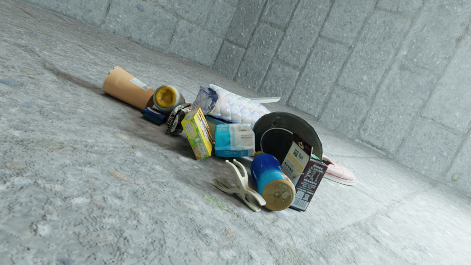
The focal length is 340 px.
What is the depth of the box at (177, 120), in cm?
82.9
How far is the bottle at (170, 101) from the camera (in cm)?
91.1
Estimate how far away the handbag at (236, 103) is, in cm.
90.6
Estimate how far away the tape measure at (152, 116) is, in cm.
82.1
